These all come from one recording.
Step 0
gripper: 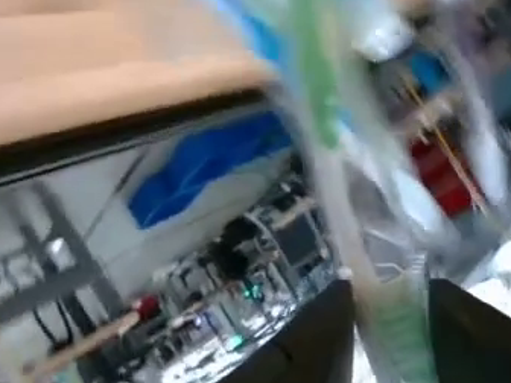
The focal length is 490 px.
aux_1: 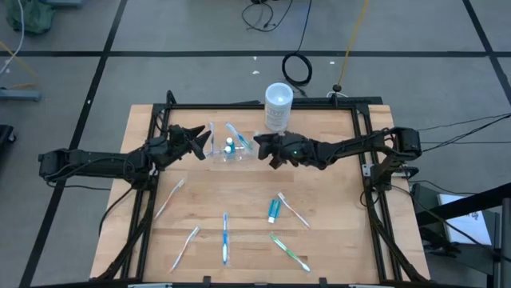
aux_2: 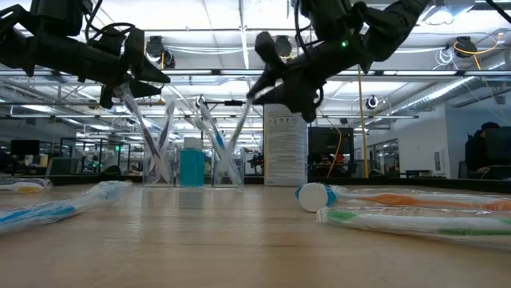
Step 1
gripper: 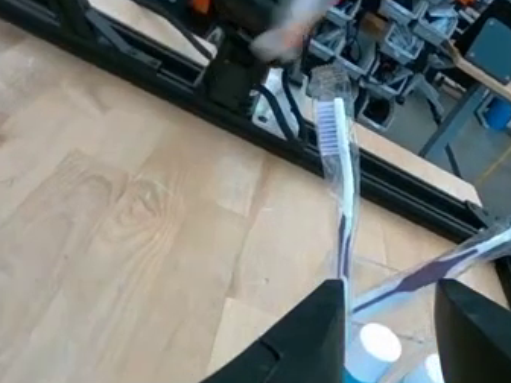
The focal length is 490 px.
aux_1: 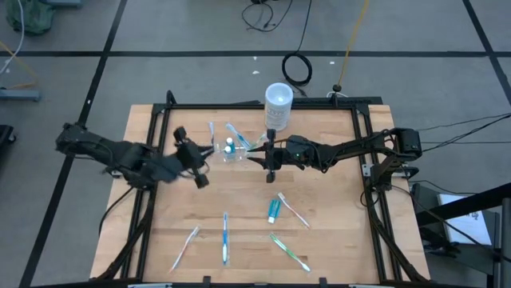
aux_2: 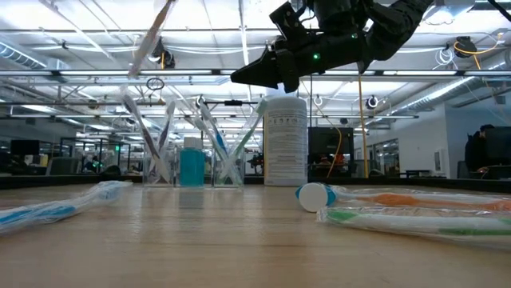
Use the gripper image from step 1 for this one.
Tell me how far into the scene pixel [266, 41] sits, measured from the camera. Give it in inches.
Roughly 17 inches.
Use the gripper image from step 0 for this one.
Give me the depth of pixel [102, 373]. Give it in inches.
I'd estimate 113 inches.
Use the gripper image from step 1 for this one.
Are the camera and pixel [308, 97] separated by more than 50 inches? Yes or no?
No
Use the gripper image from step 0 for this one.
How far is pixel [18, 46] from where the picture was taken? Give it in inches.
Somewhere near 10 inches.
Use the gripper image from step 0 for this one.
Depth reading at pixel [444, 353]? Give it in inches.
Pixel [444, 353] sits about 3 inches away.
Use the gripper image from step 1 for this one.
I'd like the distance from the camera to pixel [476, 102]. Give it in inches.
Around 89 inches.
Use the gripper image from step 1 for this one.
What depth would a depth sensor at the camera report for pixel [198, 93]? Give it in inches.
Depth: 20 inches.
